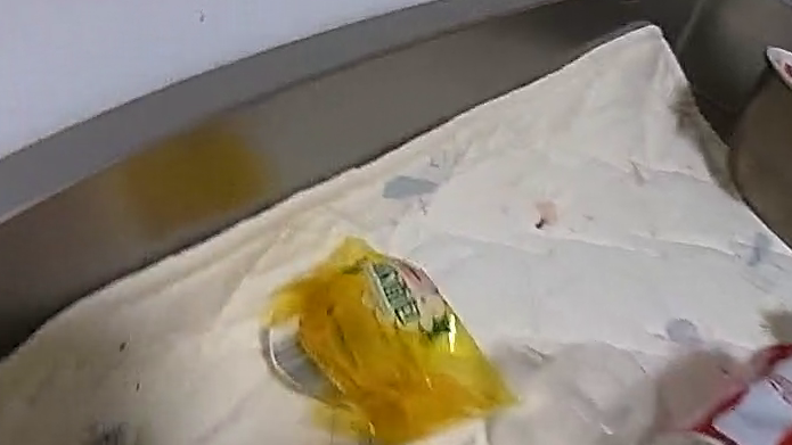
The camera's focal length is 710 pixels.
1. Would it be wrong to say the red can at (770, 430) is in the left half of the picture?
yes
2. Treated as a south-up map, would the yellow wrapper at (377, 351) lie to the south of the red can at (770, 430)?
yes
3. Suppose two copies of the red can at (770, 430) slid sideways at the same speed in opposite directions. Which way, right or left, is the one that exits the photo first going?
right
